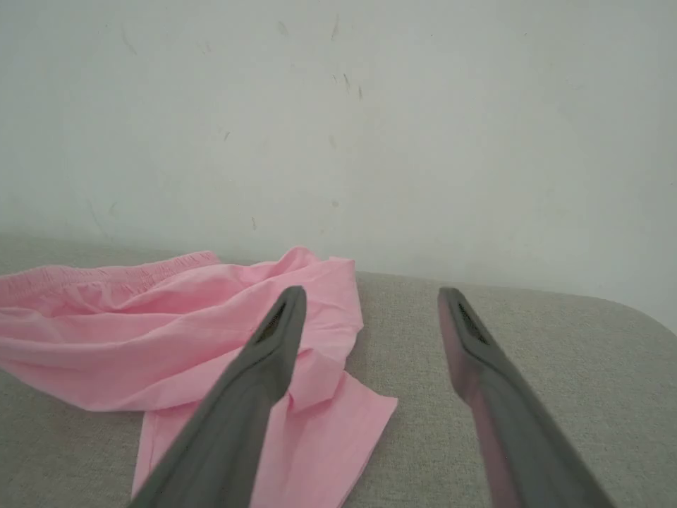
| the spot at (x=191, y=231) distance from lens | 22.8 inches |
| distance from the spot at (x=459, y=183) to the spot at (x=436, y=422) | 13.3 inches |
| the spot at (x=191, y=231)–the spot at (x=20, y=192) distance | 11.3 inches |
| the spot at (x=20, y=192) camera range | 23.2 inches |
| distance camera to the spot at (x=436, y=422) | 9.3 inches |
